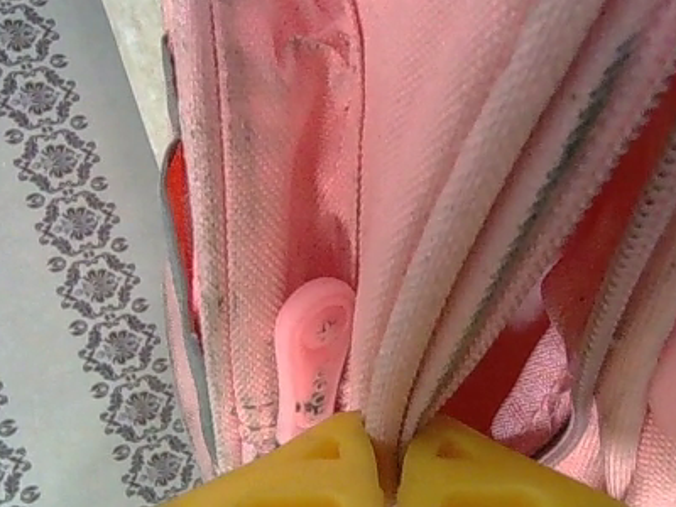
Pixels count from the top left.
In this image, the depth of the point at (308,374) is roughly 10.6 centimeters.
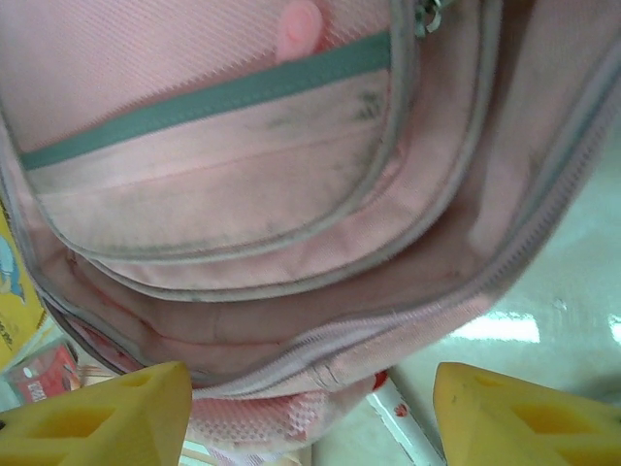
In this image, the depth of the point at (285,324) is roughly 16.3 centimeters.
